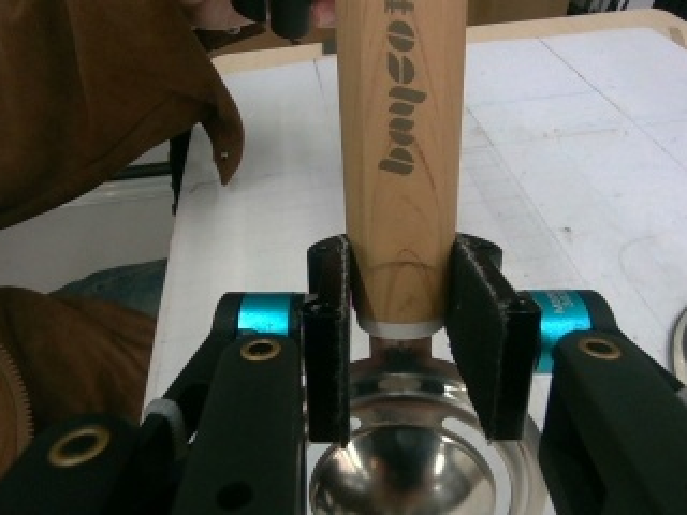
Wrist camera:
farther from camera: the ladle seen at (400, 129) or the spot at (155, 93)?
Answer:
the spot at (155, 93)
how far away is the spot at (479, 265) from the camera in this shot
Use millimetres.
Answer:
81 millimetres
Which is at less depth: the spot at (250, 162) or the spot at (419, 359)?
Answer:
the spot at (419, 359)
